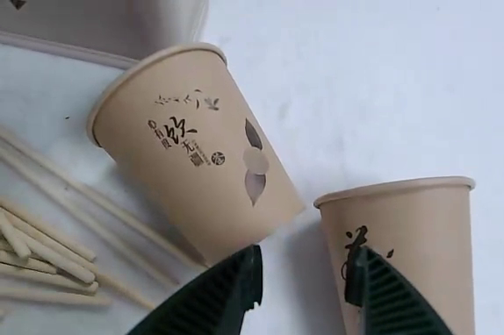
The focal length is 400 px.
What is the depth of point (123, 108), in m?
0.15
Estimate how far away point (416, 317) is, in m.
0.10
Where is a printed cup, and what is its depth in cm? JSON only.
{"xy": [184, 132], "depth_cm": 15.3}
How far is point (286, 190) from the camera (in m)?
0.17
